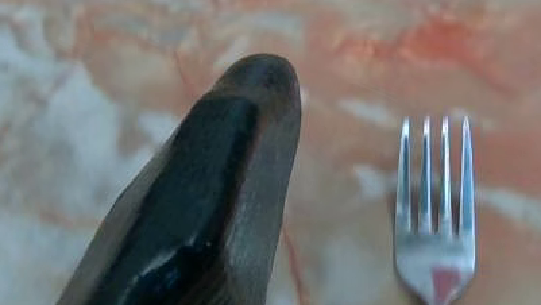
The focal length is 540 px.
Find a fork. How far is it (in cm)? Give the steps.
Location: (435, 246)
Endpoints: (398, 273), (472, 273)
Size in the image = 472 - 398 = 74 px
Physical size: about 1.9 cm
Distance = focal length * physical size / size in the image = 540 * 1.9 / 74 = 13.9 cm
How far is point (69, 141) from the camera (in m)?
0.18
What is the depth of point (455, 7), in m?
0.22
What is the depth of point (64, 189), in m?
0.17
